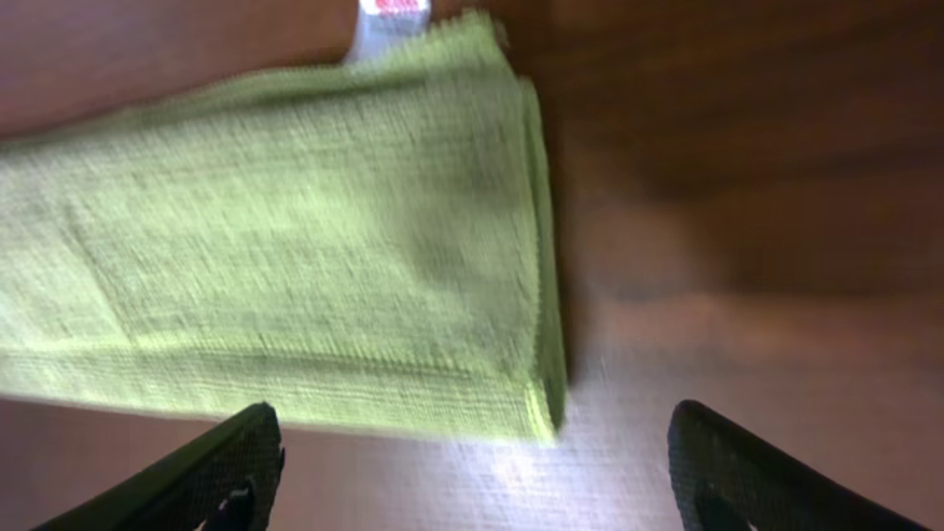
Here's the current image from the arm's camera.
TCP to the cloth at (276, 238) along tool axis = 72 mm.
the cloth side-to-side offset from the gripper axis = Left by 62 mm.
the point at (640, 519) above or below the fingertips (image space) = Below.
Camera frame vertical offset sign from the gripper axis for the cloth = Up.
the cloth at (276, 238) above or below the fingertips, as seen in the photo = Above.
